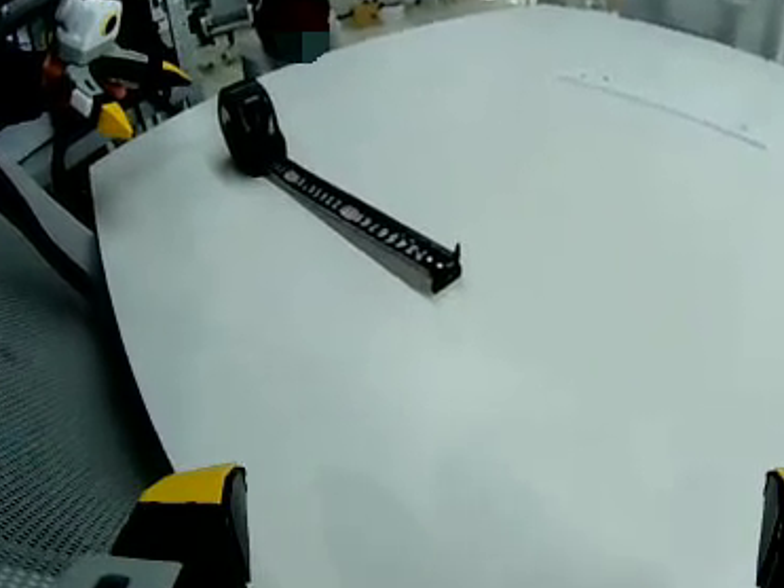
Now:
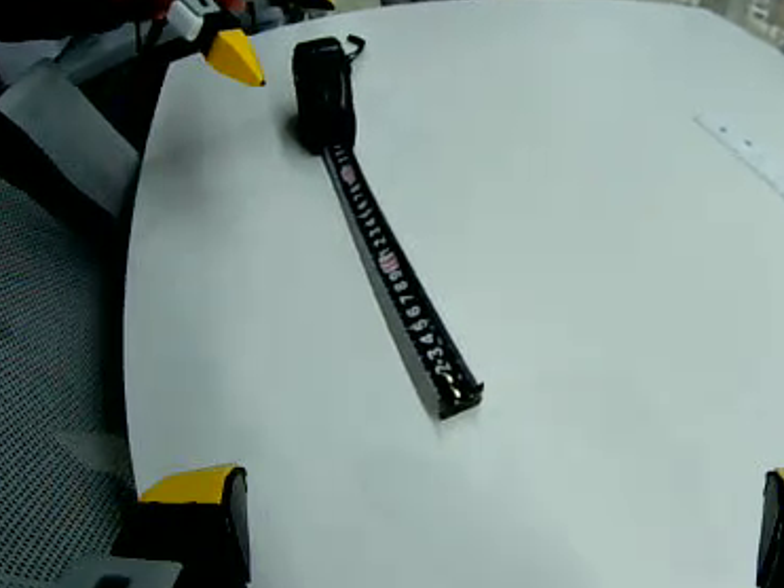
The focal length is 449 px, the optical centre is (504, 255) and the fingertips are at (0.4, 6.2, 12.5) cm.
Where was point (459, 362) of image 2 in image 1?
[435, 246]
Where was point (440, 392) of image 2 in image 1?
[429, 270]
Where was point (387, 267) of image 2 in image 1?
[350, 215]
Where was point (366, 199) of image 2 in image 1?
[314, 184]
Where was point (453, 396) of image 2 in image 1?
[440, 270]
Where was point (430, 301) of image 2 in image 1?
[396, 220]
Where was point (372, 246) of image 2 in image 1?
[332, 208]
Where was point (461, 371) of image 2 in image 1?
[440, 252]
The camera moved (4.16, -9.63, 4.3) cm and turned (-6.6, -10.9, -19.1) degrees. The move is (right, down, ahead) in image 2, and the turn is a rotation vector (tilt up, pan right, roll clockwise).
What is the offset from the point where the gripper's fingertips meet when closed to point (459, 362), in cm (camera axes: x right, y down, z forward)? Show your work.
Same point in image 1: (435, 246)
Lens distortion: small
Without the rotation = (435, 246) rotated by (6.6, 10.9, 19.1) degrees = (535, 187)
Parallax in y = 187 - 362 = -175 px
Pixels from centre = 187 - 255 = -68 px
Depth = (focal length * move down - pixels from centre * move ahead) / parallax = (449 * (-9.63) - (-68) * 4.3) / (-175) = (-4323.87 - (-292.4)) / (-175) = -4031.47 / (-175) = 23.0 cm
Right of the camera ~ -2.4 cm
Down from the camera ~ 5.6 cm
From the fingertips = (right, down, depth) - fingertips = (-2.4, 5.6, 23.0) - (0.4, 6.2, 12.5) = (-2.8, -0.6, 10.5) cm
Between the fingers? no
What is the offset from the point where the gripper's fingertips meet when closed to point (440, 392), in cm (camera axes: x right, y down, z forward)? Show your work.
Same point in image 1: (429, 270)
Lens distortion: small
Without the rotation = (429, 270) rotated by (6.6, 10.9, 19.1) degrees = (521, 208)
Parallax in y = 208 - 392 = -184 px
Pixels from centre = 208 - 255 = -47 px
Depth = (focal length * move down - pixels from centre * move ahead) / parallax = (449 * (-9.63) - (-47) * 4.3) / (-184) = (-4323.87 - (-202.1)) / (-184) = -4121.77 / (-184) = 22.4 cm
Right of the camera ~ -3.3 cm
Down from the camera ~ 7.1 cm
From the fingertips = (right, down, depth) - fingertips = (-3.3, 7.1, 22.4) - (0.4, 6.2, 12.5) = (-3.7, 0.9, 9.9) cm
Between the fingers? no
